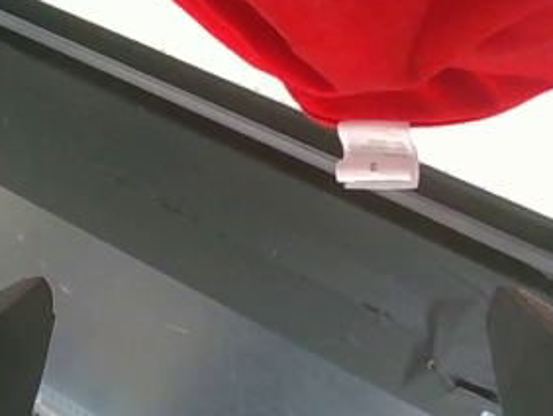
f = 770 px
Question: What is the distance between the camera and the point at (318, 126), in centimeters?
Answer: 29.4

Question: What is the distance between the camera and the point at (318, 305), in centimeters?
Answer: 37.7

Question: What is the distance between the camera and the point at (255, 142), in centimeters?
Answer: 32.3

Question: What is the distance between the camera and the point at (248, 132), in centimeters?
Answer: 32.0

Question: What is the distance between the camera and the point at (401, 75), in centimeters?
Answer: 16.6

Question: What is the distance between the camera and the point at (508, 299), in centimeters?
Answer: 13.5

